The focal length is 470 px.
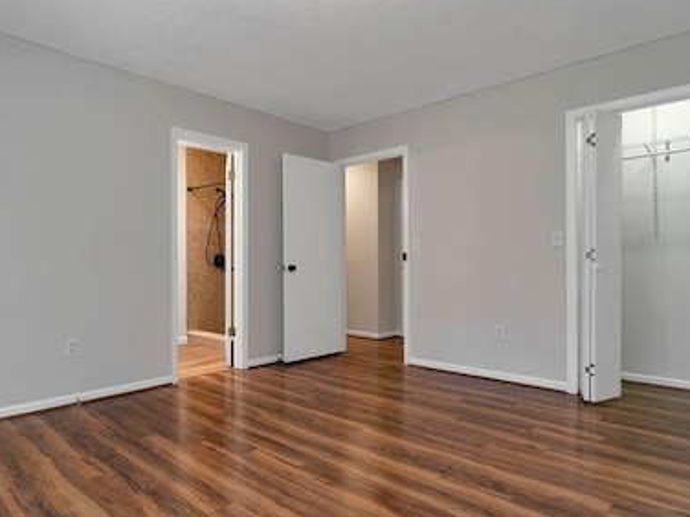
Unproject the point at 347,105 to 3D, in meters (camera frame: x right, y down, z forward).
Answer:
(-0.01, -1.45, 4.43)

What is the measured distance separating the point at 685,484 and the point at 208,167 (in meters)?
5.19

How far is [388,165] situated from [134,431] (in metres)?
4.69

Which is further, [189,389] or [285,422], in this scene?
[189,389]

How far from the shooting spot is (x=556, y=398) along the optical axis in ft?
11.8

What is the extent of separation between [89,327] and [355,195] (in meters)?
4.09

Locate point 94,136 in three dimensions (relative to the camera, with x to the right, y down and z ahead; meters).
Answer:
(-1.83, -0.89, 3.19)

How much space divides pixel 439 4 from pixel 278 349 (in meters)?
3.23

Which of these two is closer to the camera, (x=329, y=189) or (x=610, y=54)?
(x=610, y=54)

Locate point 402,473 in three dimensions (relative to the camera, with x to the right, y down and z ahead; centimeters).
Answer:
(25, 101, 224)

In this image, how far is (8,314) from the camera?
2747 mm

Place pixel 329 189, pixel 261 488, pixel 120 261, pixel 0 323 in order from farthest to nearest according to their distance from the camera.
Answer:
pixel 329 189, pixel 120 261, pixel 0 323, pixel 261 488

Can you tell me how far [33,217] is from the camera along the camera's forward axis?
9.41 ft

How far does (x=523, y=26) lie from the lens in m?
3.07

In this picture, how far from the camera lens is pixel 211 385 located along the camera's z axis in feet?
12.0

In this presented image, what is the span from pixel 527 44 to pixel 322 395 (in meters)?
2.86

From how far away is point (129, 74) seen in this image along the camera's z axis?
3395mm

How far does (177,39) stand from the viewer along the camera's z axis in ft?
9.60

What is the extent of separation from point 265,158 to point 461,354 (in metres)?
2.58

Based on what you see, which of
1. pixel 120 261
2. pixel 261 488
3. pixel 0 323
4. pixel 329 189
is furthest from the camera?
pixel 329 189

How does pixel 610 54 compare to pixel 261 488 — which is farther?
pixel 610 54

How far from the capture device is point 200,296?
575 centimetres

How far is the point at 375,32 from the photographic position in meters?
3.01
